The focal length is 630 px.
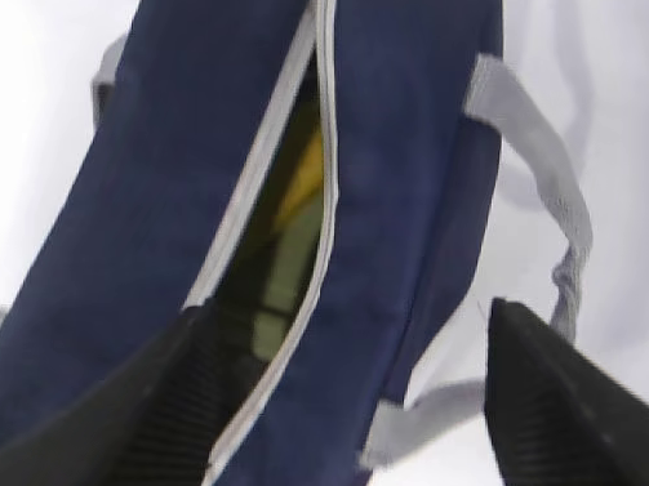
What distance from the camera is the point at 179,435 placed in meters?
0.099

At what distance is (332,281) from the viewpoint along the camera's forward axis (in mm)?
195

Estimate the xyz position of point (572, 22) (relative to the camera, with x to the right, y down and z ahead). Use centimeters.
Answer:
(15.6, -13.9, 38.8)

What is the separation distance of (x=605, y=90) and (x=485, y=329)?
164 mm

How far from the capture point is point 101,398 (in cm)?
8.7

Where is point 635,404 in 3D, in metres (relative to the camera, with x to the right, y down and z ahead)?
(0.042, 0.022, 0.085)

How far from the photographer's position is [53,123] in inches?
18.61

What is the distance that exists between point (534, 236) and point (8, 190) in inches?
14.51

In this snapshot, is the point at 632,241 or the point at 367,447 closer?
the point at 367,447

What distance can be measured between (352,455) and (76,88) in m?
0.383

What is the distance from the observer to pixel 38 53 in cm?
48.2

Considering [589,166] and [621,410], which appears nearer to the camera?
[621,410]

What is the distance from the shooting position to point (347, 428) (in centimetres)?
19.2

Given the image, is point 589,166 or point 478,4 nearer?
point 478,4

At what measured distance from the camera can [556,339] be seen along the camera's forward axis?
0.101 meters

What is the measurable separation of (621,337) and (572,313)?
0.096 feet

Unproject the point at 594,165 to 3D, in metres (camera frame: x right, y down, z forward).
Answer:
(0.164, -0.047, 0.377)

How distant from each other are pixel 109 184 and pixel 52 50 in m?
0.323

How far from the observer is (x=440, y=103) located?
18.8 centimetres

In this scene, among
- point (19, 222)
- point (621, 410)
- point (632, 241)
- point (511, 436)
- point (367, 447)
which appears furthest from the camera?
point (19, 222)

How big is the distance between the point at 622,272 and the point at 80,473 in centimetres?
36.0

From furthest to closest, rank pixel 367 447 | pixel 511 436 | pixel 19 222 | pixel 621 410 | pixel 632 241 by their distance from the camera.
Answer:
pixel 19 222 → pixel 632 241 → pixel 367 447 → pixel 511 436 → pixel 621 410

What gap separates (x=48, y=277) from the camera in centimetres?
21.3
